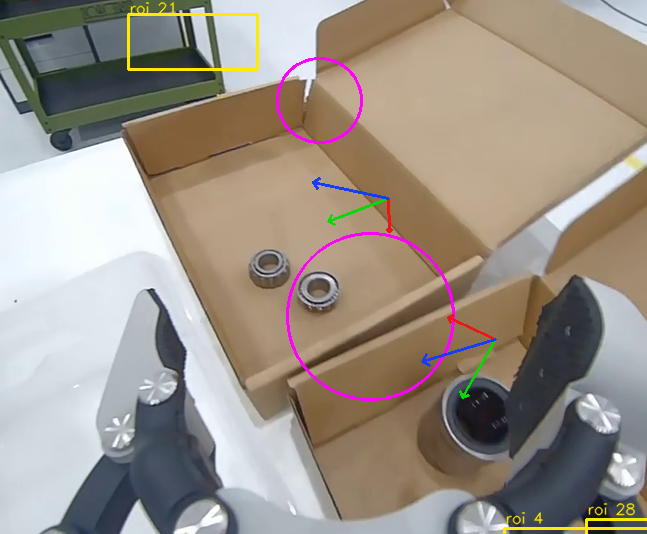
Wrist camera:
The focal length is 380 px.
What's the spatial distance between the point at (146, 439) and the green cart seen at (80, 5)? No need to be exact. Around 149 centimeters
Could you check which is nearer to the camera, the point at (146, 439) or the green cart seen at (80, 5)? The point at (146, 439)
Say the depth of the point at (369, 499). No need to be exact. Around 25 centimeters
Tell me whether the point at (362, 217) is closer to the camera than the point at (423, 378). Nope
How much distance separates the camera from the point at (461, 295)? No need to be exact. Around 31 centimeters
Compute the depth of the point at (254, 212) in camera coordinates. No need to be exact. Around 41 centimeters
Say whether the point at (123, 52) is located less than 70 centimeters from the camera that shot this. Nope
